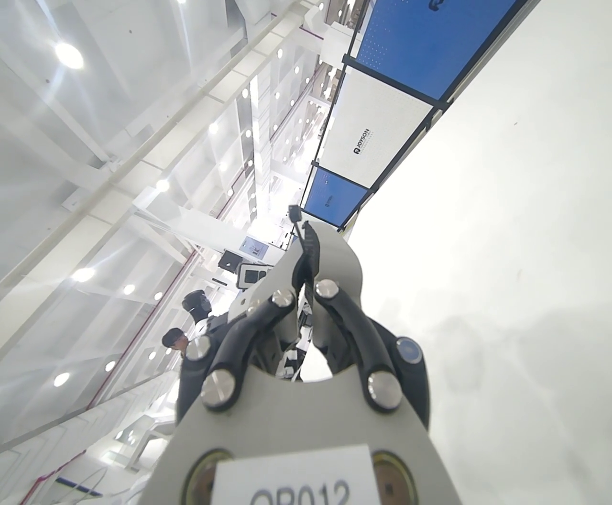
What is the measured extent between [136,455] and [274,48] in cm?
1412.7

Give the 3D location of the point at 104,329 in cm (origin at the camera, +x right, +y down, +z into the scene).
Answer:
(-625.9, 271.2, 644.4)

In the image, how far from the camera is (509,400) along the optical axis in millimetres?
130

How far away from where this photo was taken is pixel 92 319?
5.99m

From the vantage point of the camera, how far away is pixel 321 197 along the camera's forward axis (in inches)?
153.38

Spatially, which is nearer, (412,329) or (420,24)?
(412,329)

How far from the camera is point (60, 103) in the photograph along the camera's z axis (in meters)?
4.26

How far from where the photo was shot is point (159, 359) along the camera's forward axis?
8.27 m

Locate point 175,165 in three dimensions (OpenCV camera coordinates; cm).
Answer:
(-378.8, -213.8, 601.4)

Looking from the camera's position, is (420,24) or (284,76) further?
(284,76)

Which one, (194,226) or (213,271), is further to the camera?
(213,271)

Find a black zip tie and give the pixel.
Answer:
(294, 216)

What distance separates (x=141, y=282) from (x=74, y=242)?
8.483 feet

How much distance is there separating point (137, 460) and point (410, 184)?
10499mm

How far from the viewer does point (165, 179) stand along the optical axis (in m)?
5.97

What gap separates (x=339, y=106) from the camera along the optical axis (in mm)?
2471

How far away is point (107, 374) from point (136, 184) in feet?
20.79

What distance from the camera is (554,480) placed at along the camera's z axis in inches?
3.83
